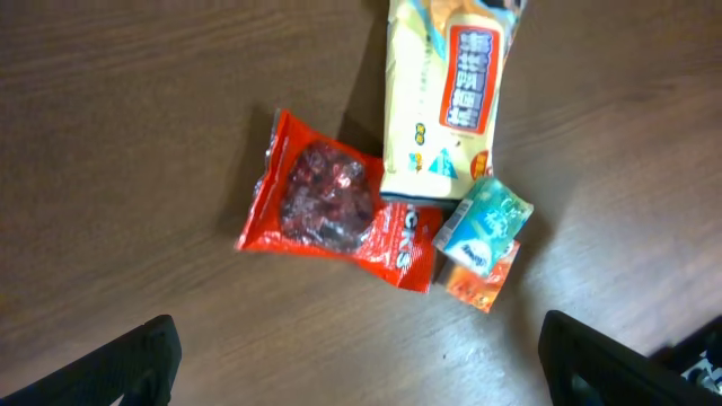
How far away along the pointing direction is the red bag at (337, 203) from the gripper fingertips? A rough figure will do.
0.19 m.
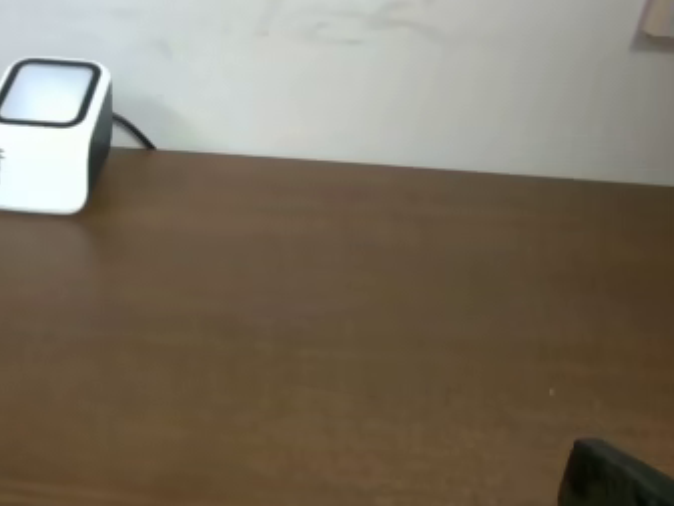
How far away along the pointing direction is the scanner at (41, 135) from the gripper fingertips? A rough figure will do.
0.40 m.
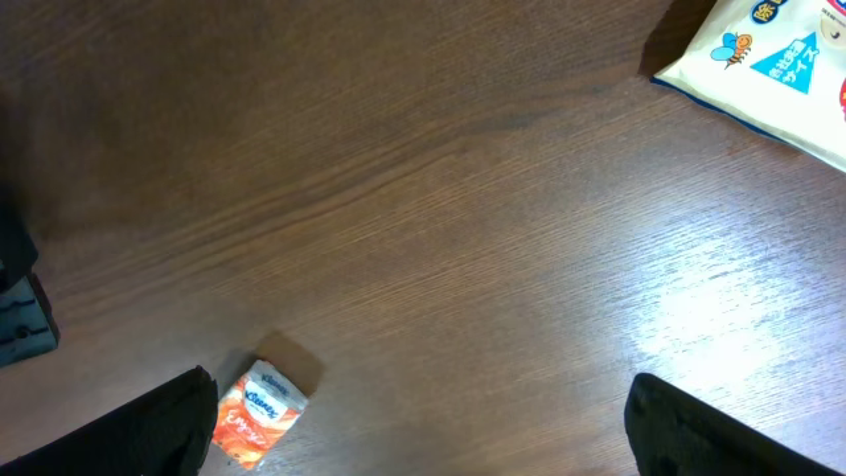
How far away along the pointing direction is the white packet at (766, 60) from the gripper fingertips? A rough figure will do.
0.19 m.
